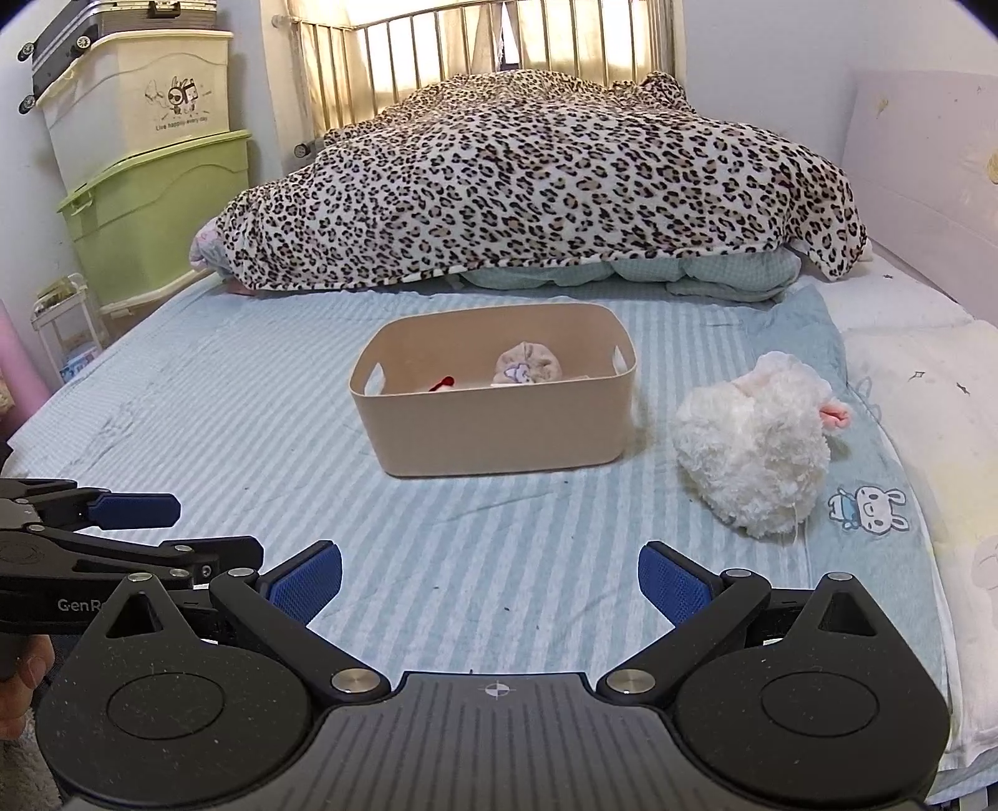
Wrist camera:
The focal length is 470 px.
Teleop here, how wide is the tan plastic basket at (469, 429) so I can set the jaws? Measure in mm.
268 millimeters
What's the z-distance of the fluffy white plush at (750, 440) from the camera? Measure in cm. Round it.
37 centimeters
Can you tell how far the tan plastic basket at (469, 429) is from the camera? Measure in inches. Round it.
18 inches
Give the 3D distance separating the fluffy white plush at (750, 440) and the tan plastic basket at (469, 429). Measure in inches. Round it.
10 inches
